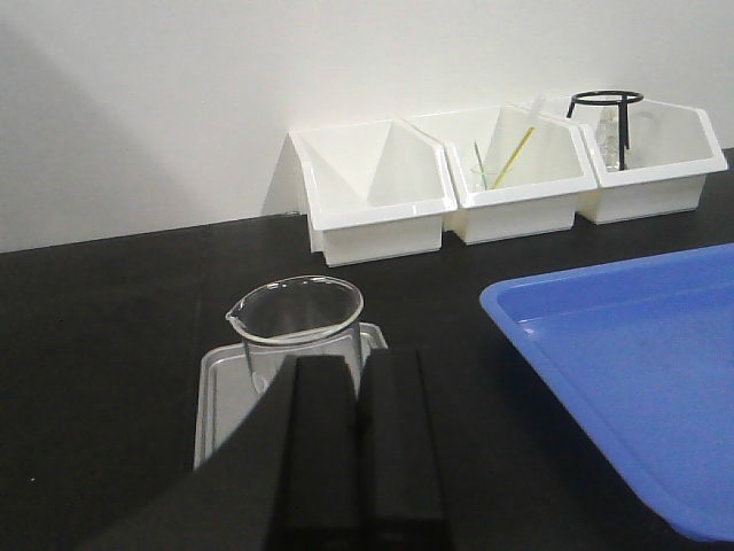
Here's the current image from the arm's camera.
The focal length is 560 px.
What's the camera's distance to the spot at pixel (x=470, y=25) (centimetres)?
75.1 centimetres
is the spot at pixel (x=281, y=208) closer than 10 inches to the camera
Nope
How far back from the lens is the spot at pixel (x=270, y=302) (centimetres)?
34.4 centimetres
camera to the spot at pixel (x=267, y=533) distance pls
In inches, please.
2.5 inches
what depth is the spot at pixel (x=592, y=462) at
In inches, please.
13.1 inches
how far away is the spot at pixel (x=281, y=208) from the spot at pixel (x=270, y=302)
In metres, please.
0.457 metres
